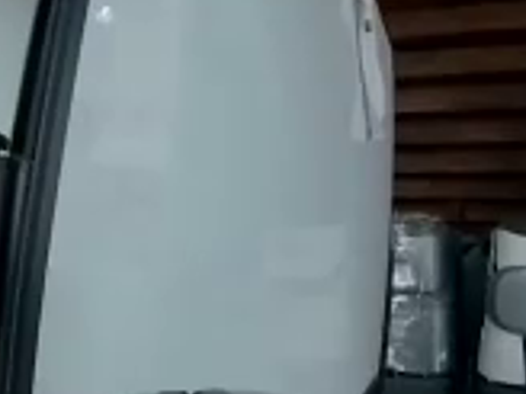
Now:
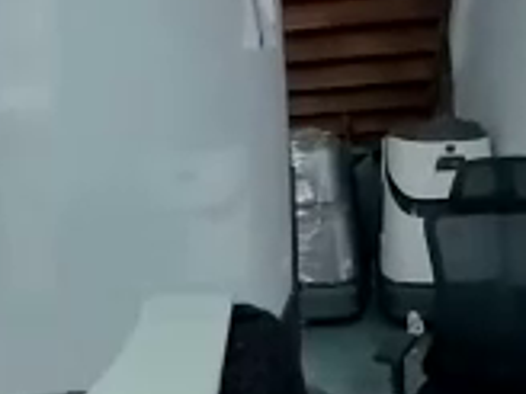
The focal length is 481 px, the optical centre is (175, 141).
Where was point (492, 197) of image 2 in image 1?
out of view
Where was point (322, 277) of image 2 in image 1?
[414, 366]
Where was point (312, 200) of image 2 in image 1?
[413, 286]
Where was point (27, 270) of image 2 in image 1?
[157, 313]
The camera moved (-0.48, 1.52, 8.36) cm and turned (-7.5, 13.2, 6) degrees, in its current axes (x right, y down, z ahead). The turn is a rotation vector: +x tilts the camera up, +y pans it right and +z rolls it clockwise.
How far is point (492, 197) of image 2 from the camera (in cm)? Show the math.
Same point in image 1: out of view, so can't triangulate
Depth: about 123.4 cm
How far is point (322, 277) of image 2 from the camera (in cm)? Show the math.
Same point in image 1: (414, 366)
Lens distortion: too large to triangulate
Depth: about 237.8 cm
